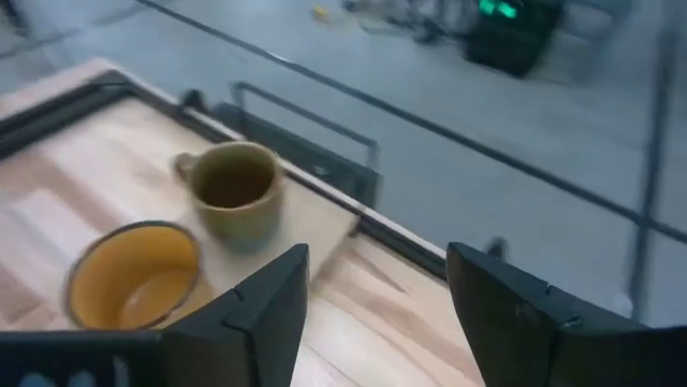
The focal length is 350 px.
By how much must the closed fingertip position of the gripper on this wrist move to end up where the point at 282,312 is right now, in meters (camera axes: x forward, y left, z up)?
(-0.032, 0.024, -0.007)

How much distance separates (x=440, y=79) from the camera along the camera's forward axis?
242.8 cm

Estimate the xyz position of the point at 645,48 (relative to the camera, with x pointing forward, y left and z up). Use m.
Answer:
(2.913, -2.535, 1.232)

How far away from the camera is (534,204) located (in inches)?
68.05

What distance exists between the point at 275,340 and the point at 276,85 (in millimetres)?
2351

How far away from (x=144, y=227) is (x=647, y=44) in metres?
4.068

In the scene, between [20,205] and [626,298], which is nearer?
[20,205]

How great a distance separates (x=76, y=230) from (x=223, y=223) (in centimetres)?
28.8

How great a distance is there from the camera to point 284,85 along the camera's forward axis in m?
2.266

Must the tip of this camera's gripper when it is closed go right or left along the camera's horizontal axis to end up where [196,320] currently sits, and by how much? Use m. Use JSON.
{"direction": "left", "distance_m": 0.037}

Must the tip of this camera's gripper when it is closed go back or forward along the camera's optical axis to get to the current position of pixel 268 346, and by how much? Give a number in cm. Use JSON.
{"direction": "back", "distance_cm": 4.1}

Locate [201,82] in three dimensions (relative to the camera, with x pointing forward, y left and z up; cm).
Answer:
(225.0, 92.8, 73.2)

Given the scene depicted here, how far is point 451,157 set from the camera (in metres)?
1.916

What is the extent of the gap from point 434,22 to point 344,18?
74.6 cm

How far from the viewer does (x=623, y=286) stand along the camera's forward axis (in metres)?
1.463

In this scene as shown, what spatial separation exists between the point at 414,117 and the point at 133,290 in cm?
195.4

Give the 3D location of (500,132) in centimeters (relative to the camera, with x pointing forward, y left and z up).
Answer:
(208.4, -93.6, 37.5)

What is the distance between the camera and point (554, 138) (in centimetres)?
208.4

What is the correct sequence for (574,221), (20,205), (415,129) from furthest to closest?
(415,129) → (574,221) → (20,205)

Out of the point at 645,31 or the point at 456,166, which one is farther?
the point at 645,31

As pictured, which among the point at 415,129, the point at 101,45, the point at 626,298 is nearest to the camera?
the point at 626,298

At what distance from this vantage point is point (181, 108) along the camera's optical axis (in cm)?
65.3

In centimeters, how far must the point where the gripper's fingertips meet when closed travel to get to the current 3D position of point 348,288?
36.9

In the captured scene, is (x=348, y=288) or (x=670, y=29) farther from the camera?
(x=670, y=29)

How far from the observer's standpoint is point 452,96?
7.547ft

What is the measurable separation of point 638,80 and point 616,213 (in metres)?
1.528

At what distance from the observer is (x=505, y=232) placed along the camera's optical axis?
5.260 feet
